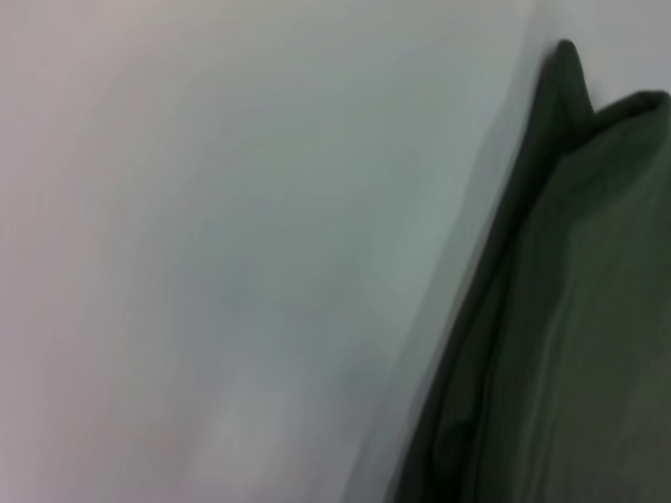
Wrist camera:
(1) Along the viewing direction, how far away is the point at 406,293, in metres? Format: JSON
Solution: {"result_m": 0.202}
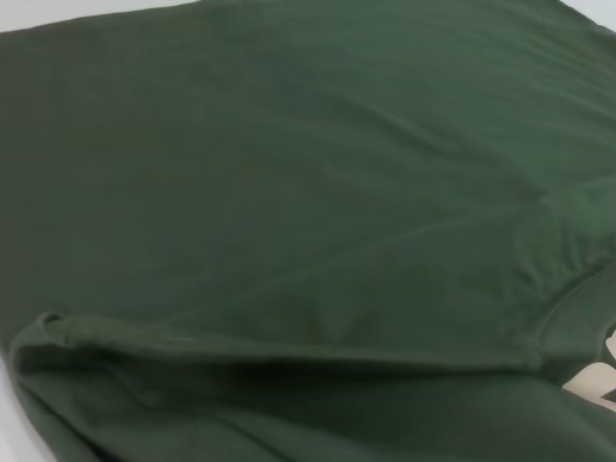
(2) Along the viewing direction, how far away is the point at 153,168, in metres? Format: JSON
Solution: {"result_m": 0.346}
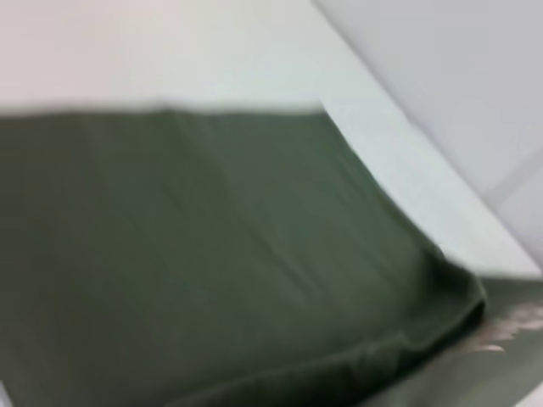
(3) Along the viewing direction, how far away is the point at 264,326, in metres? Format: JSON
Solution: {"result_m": 0.367}
